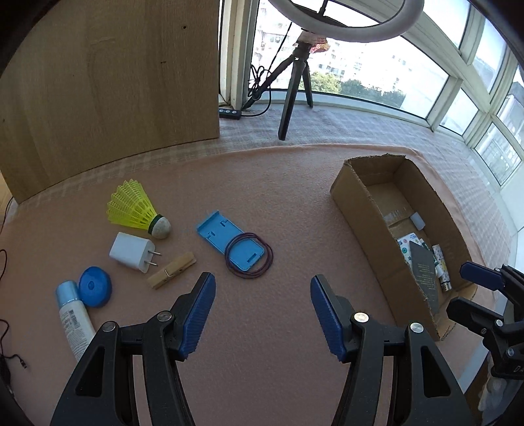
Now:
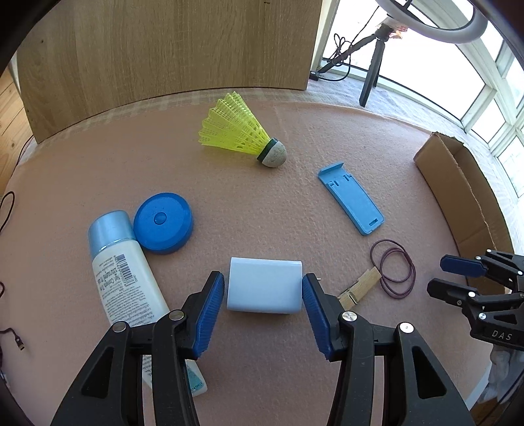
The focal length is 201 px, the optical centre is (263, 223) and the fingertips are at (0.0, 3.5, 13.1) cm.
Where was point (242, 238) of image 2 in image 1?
[139, 296]
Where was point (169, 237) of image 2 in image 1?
[96, 298]
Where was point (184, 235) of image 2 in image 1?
[103, 296]
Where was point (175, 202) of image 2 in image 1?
[98, 274]
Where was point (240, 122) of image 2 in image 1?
[133, 204]
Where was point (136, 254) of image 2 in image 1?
[80, 309]
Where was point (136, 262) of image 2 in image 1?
[80, 314]
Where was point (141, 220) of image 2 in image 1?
[81, 286]
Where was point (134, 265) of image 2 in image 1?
[79, 316]
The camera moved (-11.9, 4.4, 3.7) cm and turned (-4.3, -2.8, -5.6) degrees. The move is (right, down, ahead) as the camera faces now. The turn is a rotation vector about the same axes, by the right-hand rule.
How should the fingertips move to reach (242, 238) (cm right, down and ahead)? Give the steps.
Match in image 1: (139, 296)
Lens distortion: too large to triangulate
Depth ≈ 15.6 cm
Right of the camera = (x - centre x) * depth / focal length = (242 - 263) * 15.6 / 201 = -1.6 cm
Down from the camera = (y - centre y) * depth / focal length = (238 - 223) * 15.6 / 201 = 1.2 cm
Offset = (right, down, depth) - fingertips = (-1.6, 1.2, 15.6) - (0.0, 3.5, 13.1) = (-1.6, -2.3, 2.5) cm
Between the fingers? no
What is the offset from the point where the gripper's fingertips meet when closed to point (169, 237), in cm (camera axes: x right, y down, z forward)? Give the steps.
Match in image 1: (96, 298)
Lens distortion: too large to triangulate
Depth ≈ 13.6 cm
Right of the camera ≈ -6.9 cm
Down from the camera ≈ 1.0 cm
Offset = (right, down, depth) - fingertips = (-6.9, 1.0, 13.6) - (0.0, 3.5, 13.1) = (-6.9, -2.5, 0.5) cm
Between the fingers? no
